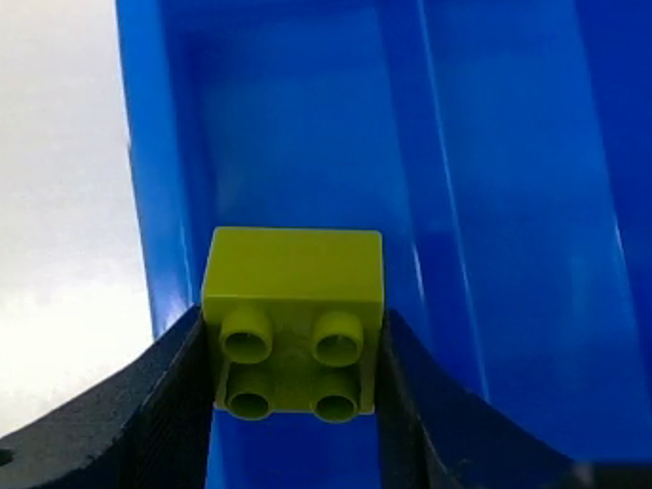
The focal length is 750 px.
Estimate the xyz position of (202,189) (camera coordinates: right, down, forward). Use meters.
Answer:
(-0.046, -0.021, 0.277)

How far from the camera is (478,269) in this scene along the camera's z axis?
0.950 feet

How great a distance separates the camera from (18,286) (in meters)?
0.28

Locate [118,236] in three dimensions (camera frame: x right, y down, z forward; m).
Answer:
(-0.078, -0.003, 0.282)

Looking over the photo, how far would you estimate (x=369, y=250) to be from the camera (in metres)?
0.14

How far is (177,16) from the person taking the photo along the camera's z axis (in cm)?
27.2

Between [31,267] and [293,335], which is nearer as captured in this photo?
[293,335]

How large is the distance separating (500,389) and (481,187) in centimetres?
7.8

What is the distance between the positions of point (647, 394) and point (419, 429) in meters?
0.24

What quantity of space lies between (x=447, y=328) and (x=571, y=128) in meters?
0.10

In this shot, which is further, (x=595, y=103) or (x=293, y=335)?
(x=595, y=103)

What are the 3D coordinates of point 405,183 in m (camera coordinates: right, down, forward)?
(0.030, -0.023, 0.283)

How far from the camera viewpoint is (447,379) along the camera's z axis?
0.10 metres

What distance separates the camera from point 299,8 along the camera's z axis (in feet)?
0.94

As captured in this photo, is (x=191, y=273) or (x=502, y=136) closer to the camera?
(x=191, y=273)

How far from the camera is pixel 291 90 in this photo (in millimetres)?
287

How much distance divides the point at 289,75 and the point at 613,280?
0.15 meters

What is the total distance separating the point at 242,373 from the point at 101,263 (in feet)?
0.53

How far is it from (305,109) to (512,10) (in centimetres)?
9.4

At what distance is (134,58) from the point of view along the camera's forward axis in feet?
0.67

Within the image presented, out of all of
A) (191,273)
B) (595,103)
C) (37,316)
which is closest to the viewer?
(191,273)

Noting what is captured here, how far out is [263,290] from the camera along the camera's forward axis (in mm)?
127

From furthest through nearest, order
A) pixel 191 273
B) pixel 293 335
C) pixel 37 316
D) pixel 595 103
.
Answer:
pixel 595 103
pixel 37 316
pixel 191 273
pixel 293 335
